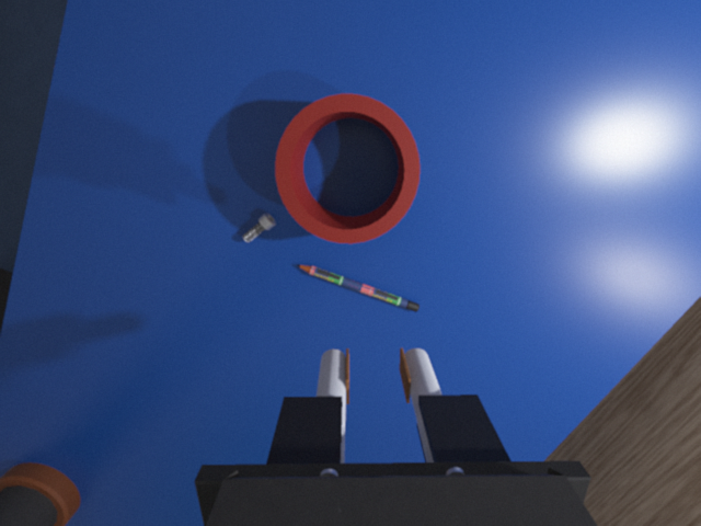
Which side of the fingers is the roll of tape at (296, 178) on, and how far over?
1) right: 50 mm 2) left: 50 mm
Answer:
2
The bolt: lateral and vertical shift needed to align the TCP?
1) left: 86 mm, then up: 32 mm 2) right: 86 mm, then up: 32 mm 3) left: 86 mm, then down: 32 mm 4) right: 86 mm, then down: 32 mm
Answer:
1
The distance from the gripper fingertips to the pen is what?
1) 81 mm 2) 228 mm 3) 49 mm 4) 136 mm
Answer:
4
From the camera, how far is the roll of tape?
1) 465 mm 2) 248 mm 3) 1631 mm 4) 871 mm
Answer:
2
